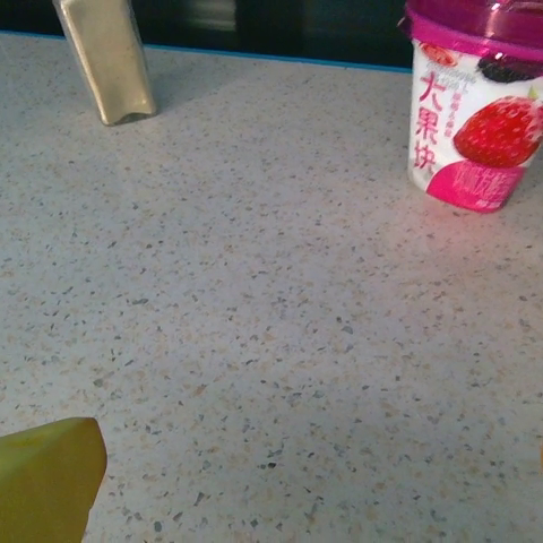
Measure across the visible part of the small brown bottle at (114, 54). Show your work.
True span: about 4.1 cm
Opposite edges: (79, 64), (142, 47)
Apparent span = sqrt((142 - 79)^2 + (64 - 47)^2) = 65 px
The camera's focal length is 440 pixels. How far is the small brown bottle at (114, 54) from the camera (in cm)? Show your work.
Distance from the camera = focal length * true span / apparent span = 440 * 4.1 / 65 = 27.8 cm
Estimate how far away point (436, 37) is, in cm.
19.7
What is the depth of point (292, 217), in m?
0.257
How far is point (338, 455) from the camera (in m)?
0.167
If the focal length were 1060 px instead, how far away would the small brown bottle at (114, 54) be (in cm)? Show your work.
Distance from the camera = focal length * true span / apparent span = 1060 * 4.1 / 65 = 66.9 cm
